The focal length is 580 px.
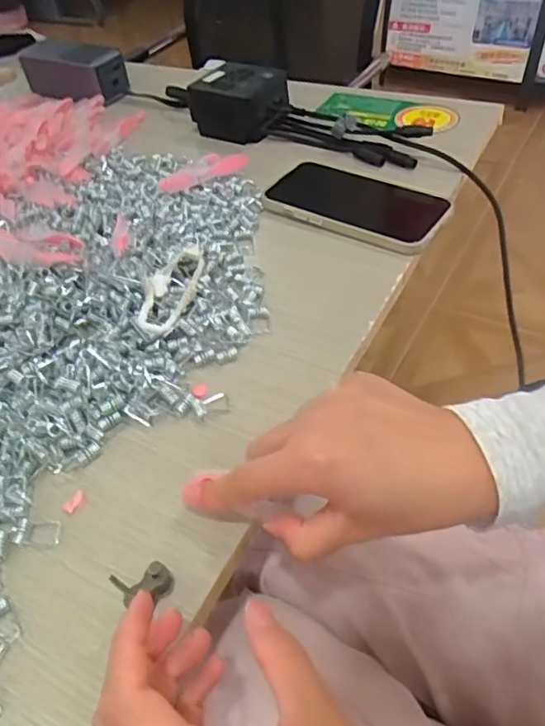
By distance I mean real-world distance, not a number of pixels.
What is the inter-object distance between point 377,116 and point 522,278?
3.277ft

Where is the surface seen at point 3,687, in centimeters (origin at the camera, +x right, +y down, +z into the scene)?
(-11.6, 14.0, 24.9)

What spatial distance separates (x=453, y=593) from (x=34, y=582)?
0.759ft

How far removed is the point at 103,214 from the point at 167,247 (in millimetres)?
71

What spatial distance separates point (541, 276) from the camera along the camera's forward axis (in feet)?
4.749

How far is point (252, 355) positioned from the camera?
0.374 m

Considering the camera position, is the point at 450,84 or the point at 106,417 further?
the point at 450,84

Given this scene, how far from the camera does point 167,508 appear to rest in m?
0.304

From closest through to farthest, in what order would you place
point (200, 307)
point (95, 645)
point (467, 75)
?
point (95, 645) < point (200, 307) < point (467, 75)

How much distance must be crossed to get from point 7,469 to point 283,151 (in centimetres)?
39.7

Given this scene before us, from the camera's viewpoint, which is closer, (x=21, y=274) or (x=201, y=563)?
(x=201, y=563)

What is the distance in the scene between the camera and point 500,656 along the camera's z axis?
0.345 meters

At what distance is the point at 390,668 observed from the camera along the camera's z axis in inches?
13.57

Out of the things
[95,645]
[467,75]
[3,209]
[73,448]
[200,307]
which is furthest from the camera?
[467,75]

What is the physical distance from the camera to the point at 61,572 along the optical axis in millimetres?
283

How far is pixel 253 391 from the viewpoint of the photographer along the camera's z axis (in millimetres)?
353

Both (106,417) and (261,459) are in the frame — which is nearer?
(261,459)

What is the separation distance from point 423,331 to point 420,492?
3.690ft

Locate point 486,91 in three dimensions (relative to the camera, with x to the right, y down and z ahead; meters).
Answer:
(0.799, -1.011, 2.156)

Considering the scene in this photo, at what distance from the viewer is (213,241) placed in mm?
449

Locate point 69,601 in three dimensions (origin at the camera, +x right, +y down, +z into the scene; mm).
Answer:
(-96, 113, 274)

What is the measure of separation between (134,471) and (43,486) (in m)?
0.050

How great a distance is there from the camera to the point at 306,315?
0.401 meters
